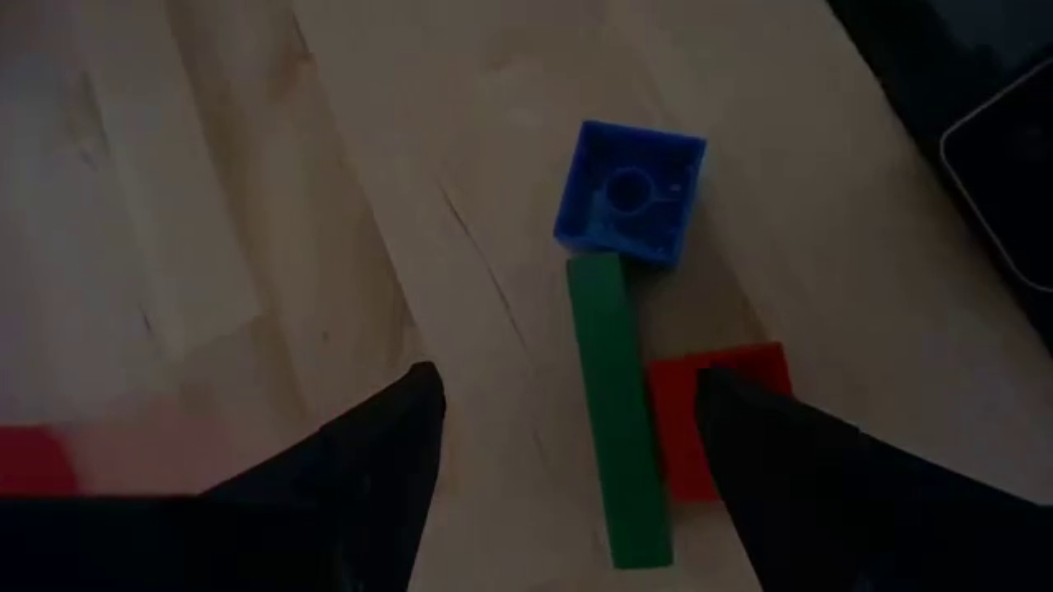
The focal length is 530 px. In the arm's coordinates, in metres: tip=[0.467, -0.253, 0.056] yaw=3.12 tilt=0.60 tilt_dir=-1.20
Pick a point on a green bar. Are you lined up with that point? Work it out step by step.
Green bar: pixel (621, 411)
Spot straight below the gripper: (592, 395)
Gap right in the picture: about 0.007 m
Gap up in the picture: about -0.004 m
Picture right, in the arm's axes = (cos(yaw), sin(yaw)) = (cos(3.12), sin(3.12)) = (-1.000, 0.022)
Picture up, in the arm's axes = (-sin(yaw), cos(yaw)) = (-0.022, -1.000)
Move = gap right * picture right + gap up * picture up = 0.007 * (-1.000, 0.022) + (-0.004) * (-0.022, -1.000) = (-0.007, 0.004) m
New position = tip + move = (0.467, -0.253) + (-0.007, 0.004) = (0.460, -0.249) m
Length of the move = sqrt((-0.007)^2 + 0.004^2) = 0.008 m
Lined up (within 0.02 m)? 0.008 < 0.02, so yes
